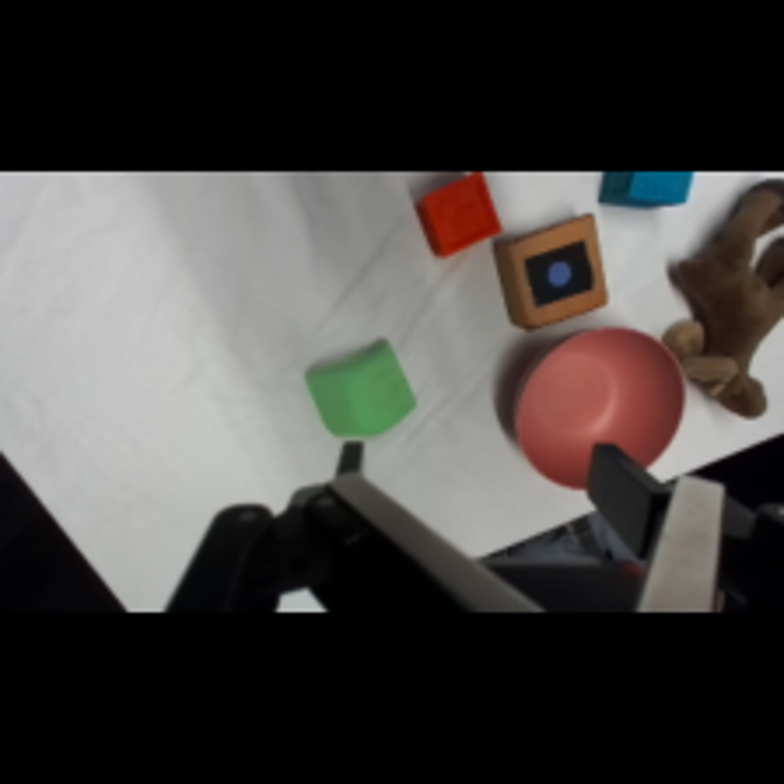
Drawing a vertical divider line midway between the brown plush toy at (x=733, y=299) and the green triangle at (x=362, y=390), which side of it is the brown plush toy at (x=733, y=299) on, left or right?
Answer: right
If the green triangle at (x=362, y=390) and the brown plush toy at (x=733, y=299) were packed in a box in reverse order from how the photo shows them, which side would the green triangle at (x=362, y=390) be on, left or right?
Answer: right
